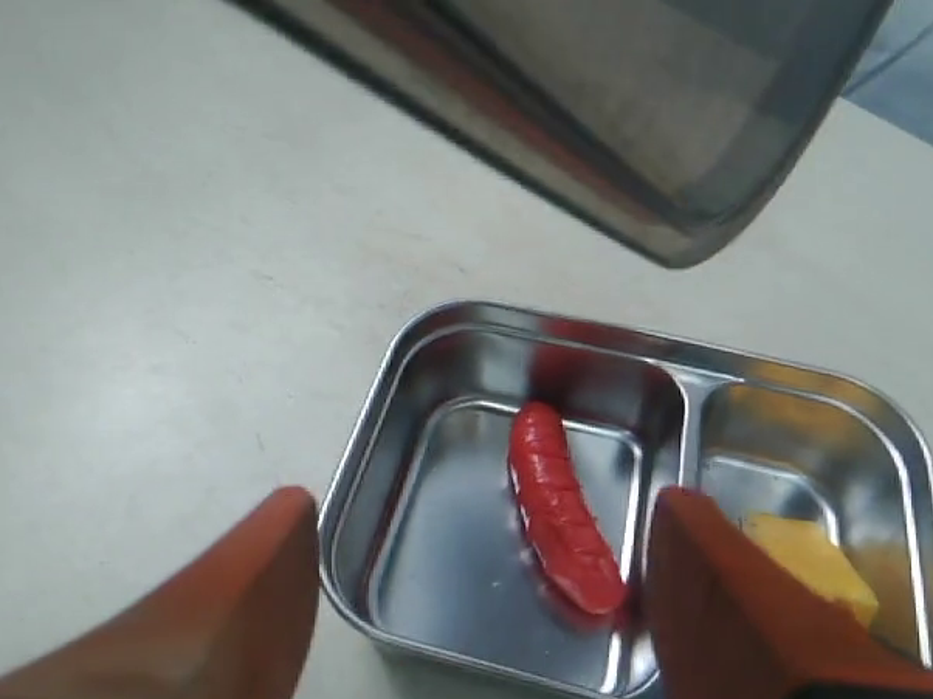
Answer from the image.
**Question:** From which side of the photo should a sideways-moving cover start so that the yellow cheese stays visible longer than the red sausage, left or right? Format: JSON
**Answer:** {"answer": "left"}

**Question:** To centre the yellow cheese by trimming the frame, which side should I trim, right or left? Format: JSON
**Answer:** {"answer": "left"}

